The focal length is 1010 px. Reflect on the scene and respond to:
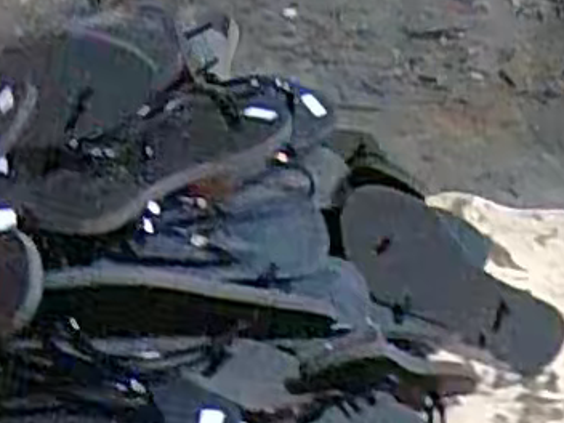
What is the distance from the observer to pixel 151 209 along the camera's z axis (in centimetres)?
70.1

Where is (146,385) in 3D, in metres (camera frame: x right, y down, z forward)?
(-0.085, 0.111, 0.671)

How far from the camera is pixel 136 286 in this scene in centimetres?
65.6

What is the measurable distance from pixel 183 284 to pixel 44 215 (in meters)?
0.122

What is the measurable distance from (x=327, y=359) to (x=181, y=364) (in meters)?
0.111

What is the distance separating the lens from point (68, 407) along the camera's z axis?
2.178ft

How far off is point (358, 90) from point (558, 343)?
56.1 centimetres

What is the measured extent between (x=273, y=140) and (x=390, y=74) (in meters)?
0.575

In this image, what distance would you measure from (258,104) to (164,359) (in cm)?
23.7

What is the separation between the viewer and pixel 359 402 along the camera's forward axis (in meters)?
0.730

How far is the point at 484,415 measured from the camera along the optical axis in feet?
2.818

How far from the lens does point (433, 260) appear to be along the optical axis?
91.1 centimetres

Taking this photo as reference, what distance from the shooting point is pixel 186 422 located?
674 millimetres

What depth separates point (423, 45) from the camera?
140.5cm

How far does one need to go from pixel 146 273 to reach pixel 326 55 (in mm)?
850

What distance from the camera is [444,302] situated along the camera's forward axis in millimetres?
903

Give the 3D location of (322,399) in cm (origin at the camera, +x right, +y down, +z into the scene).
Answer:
(2.9, 13.2, 71.5)

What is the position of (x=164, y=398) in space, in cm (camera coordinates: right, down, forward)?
(-7.4, 12.0, 67.3)
